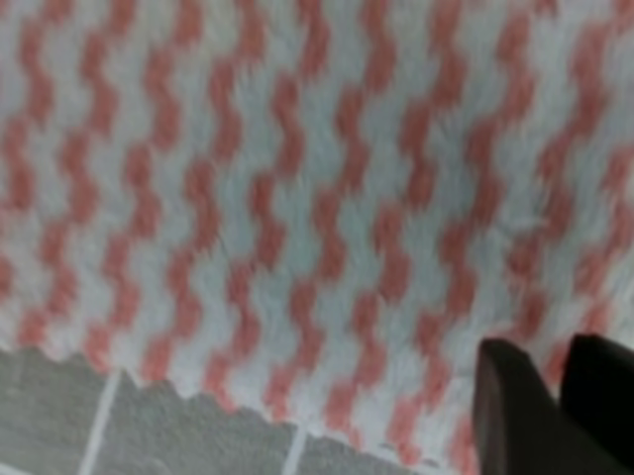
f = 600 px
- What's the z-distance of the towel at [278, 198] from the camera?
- 5.6 in
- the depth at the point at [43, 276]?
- 5.9 in
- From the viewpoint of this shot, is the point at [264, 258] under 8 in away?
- yes
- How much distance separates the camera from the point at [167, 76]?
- 5.6 in
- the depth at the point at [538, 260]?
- 5.5 in
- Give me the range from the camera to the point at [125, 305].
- 5.9 in
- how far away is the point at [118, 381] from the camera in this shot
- 6.0 in
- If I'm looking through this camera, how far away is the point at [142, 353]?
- 5.9 in
